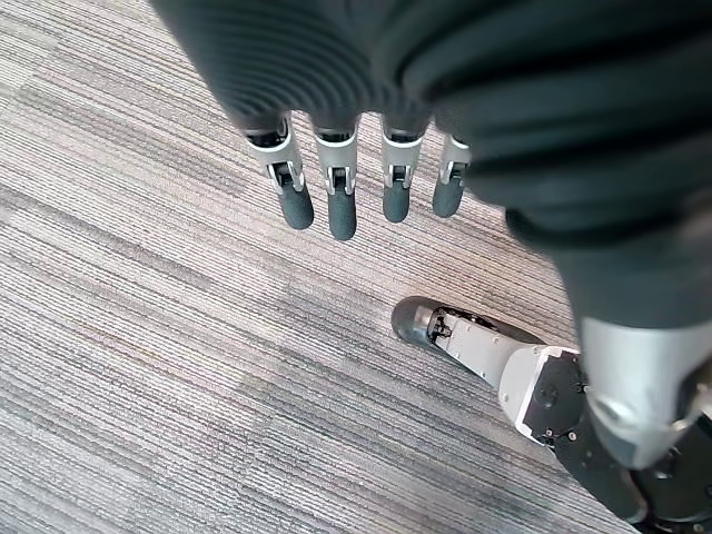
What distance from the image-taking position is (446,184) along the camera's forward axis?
130mm

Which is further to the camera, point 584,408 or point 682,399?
point 584,408

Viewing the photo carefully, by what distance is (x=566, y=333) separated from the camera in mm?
441

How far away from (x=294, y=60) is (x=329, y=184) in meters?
0.092

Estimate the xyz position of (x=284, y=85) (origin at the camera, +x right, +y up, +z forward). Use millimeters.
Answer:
(-17, 40, 71)

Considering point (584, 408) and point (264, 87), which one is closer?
point (264, 87)

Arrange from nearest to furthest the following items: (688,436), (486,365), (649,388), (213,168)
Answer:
1. (649,388)
2. (688,436)
3. (486,365)
4. (213,168)

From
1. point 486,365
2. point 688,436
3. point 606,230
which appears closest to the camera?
point 606,230

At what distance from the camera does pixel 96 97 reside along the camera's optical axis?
47.8 centimetres

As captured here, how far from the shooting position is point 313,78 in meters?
0.068

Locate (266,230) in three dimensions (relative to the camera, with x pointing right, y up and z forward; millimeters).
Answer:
(-137, 64, 466)

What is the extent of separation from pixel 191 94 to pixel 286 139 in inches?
19.07

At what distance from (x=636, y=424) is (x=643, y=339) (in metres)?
0.030

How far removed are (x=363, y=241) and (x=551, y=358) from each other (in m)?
0.298

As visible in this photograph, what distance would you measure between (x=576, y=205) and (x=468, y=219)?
44.3cm

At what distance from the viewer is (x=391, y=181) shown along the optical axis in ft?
0.513

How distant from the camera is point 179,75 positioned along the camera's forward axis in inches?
19.25

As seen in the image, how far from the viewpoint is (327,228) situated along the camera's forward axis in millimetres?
470

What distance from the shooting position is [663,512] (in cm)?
14.4

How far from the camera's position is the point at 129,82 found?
0.483m

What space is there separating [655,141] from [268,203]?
1.547 ft

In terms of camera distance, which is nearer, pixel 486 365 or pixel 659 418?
pixel 659 418

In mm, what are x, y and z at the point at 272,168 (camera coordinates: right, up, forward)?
(-36, 41, 129)
